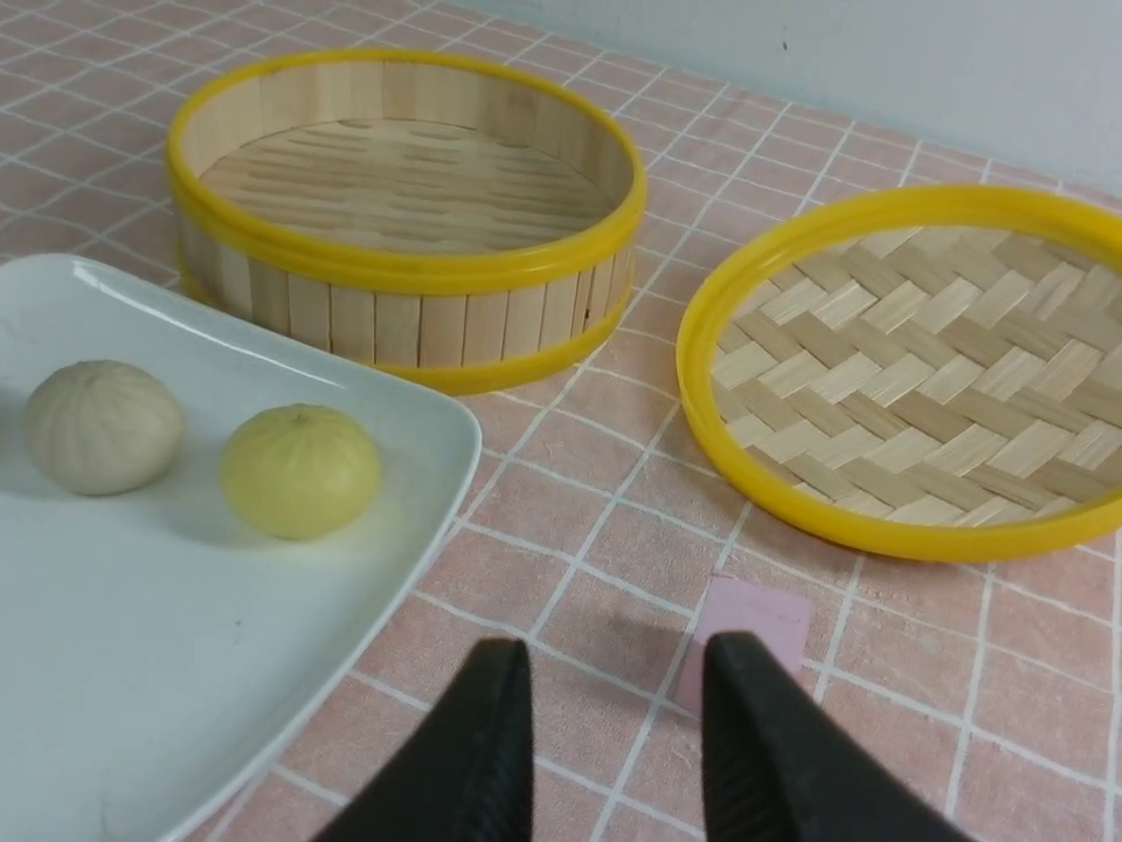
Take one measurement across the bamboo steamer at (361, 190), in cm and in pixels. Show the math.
Real span ≈ 22.4 cm
Edges: (171, 127), (632, 281)
Apparent span = √((632 − 171)² + (281 − 127)²) = 486 px
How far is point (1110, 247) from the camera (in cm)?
48.3
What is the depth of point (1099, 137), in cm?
70.6
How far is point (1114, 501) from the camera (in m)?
0.39
